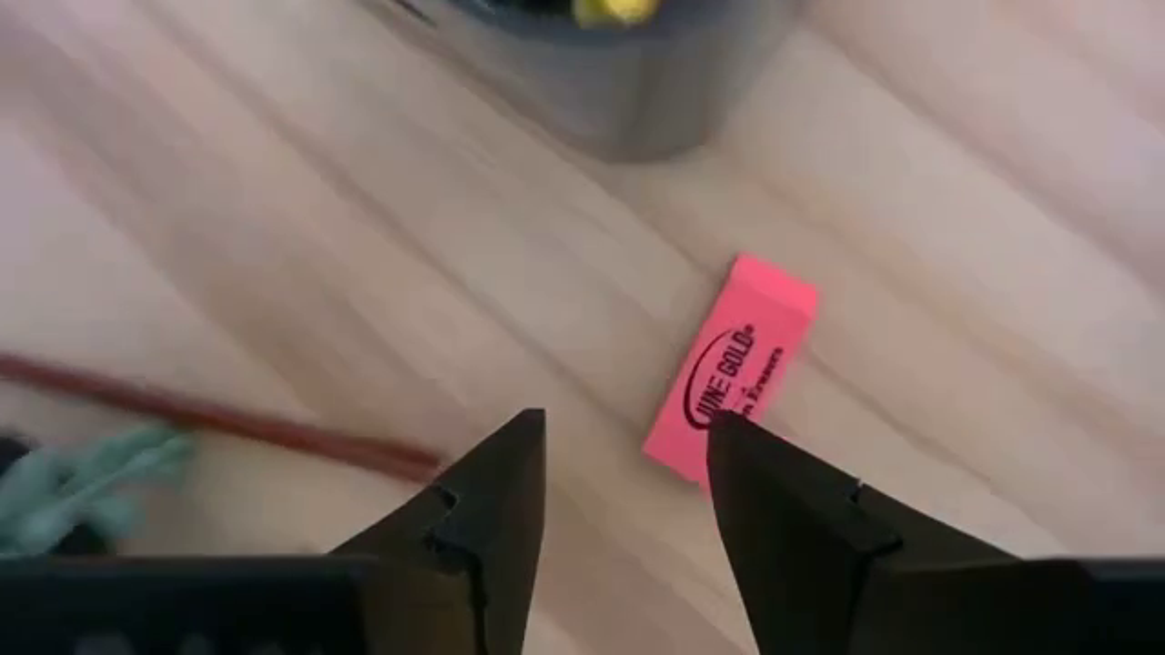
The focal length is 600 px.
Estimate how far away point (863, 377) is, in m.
0.136
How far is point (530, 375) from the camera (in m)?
0.147
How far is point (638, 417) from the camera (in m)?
0.143
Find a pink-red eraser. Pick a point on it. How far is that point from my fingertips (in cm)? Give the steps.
Where the fingertips would meet: at (634, 432), depth ≈ 10.9 cm
Pink-red eraser: at (729, 372), depth ≈ 13.6 cm
Ahead = object depth - fingertip depth = 13.6 - 10.9 = 2.7 cm
Right of the fingertips ≈ 2.4 cm
Down from the fingertips ≈ -0.9 cm
Total distance = sqrt(ahead^2 + right^2 + down^2) = sqrt(2.7^2 + 2.4^2 + (-0.9)^2) = 3.7 cm
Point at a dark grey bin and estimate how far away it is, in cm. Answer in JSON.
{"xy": [617, 66], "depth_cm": 14.2}
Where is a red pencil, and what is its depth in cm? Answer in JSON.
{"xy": [217, 419], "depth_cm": 15.7}
